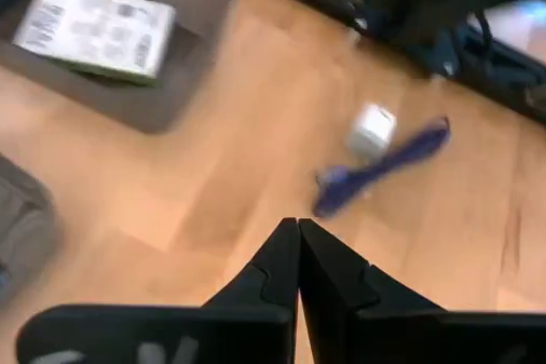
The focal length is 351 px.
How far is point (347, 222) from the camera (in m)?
0.31
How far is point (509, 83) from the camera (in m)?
0.38
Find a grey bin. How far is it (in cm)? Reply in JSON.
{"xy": [138, 94], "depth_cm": 30.3}
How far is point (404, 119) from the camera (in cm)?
36.6
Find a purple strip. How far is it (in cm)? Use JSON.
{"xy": [379, 169], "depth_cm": 32.4}
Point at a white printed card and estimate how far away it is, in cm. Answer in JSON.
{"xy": [96, 28], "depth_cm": 30.2}
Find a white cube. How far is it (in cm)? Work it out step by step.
Pixel: (372, 130)
Opposite edges: (361, 157), (382, 107)
Size in pixels = sqrt((382 - 361)^2 + (157 - 107)^2) = 54 px
True size ≈ 5.1 cm
Depth = focal length * true size / size in pixels = 351 * 5.1 / 54 = 33.1 cm
